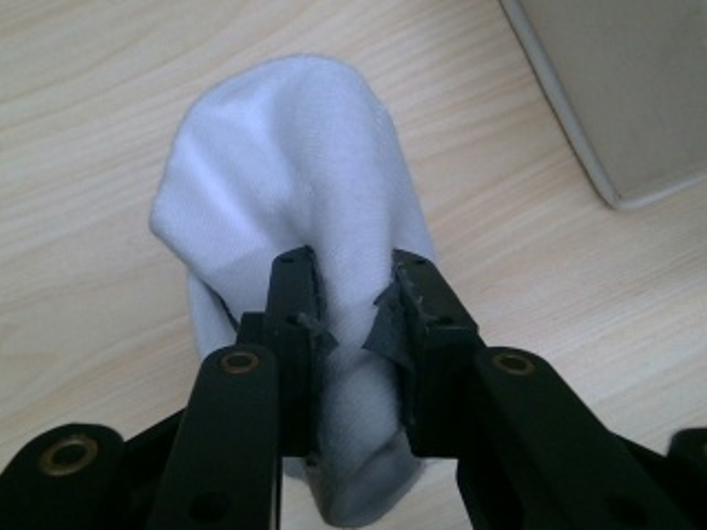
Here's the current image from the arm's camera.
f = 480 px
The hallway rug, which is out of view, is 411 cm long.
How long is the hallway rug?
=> 411 cm long
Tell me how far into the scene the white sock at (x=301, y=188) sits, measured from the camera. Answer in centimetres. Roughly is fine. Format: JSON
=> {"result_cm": 11}
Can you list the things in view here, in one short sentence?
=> There is a black gripper, a pale soft fabric item, a light wood-grain surface and part of a greyish object with a rounded corner.
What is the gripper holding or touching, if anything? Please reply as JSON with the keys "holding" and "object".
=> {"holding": true, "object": "pale sock-like fabric item"}
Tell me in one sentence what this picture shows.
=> A black two-jawed gripper pinches a piece of pale, sock-like fabric above a light wood-grain surface, with the corner of a flat greyish object nearby.
